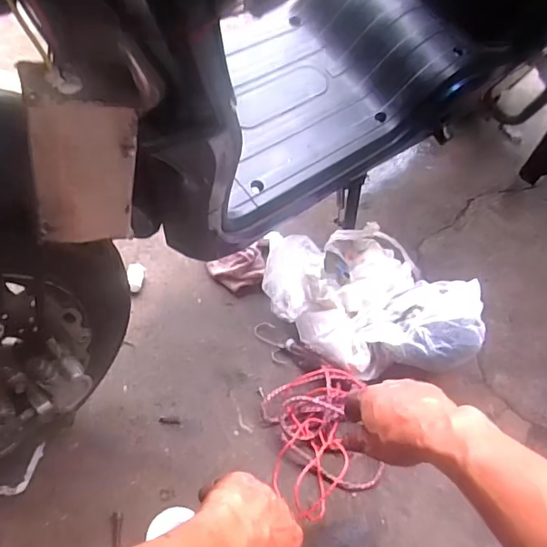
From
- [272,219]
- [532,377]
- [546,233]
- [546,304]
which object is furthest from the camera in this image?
[546,233]

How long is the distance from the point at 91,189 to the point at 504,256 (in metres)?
0.777

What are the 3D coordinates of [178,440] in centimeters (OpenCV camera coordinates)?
(-11.8, 20.9, 65.8)

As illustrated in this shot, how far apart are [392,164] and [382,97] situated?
1.310ft

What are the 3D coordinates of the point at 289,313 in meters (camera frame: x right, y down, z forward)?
(0.022, 0.056, 0.739)

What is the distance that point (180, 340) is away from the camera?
759 mm

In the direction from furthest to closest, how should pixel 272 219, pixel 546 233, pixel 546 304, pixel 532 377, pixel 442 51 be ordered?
1. pixel 546 233
2. pixel 546 304
3. pixel 532 377
4. pixel 442 51
5. pixel 272 219

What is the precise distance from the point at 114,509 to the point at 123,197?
441mm

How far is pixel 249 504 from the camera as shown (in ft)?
1.287

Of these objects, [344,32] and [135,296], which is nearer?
[344,32]

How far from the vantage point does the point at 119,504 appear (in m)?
0.599

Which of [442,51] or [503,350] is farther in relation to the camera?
[503,350]

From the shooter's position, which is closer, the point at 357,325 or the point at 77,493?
the point at 77,493

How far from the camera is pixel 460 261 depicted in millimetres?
902

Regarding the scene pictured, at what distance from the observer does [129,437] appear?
25.85 inches

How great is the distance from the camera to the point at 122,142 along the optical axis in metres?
0.267

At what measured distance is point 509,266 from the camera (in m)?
0.878

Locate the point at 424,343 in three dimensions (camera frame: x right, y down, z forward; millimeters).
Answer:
(190, 88, 664)

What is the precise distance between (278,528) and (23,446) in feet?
1.255

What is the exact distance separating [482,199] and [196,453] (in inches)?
27.23

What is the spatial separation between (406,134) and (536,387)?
40.0 cm

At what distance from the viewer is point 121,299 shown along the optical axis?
565 millimetres

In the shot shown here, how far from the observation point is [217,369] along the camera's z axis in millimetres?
732
